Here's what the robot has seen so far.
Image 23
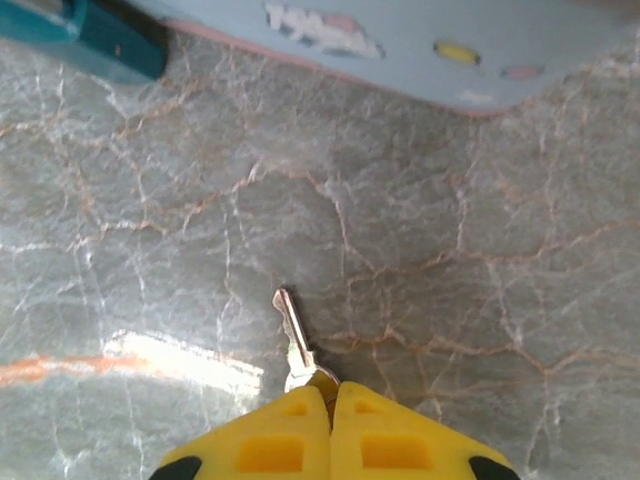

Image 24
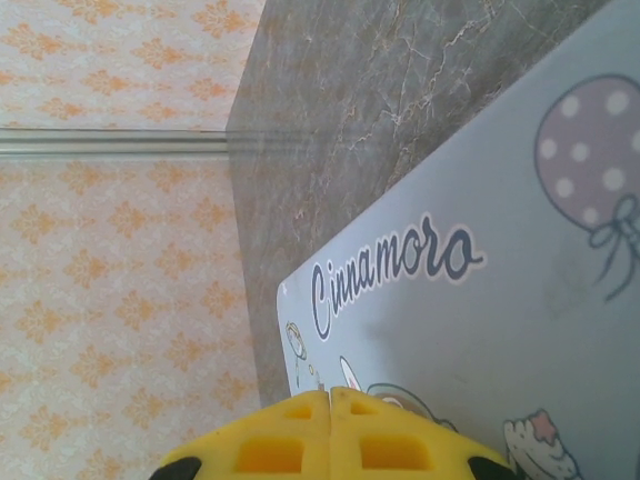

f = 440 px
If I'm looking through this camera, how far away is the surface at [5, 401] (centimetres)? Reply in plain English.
58.1 centimeters or so.
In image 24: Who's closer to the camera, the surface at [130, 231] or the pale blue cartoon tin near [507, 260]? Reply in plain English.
The pale blue cartoon tin near [507, 260] is closer to the camera.
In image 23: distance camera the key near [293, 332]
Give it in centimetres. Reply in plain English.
I'd estimate 9.4 centimeters.
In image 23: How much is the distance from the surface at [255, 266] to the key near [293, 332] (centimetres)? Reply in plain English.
That's roughly 1.7 centimeters.
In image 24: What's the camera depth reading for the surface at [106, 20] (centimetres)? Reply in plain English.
About 44.8 centimeters from the camera.
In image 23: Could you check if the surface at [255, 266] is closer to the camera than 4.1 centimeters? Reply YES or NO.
NO
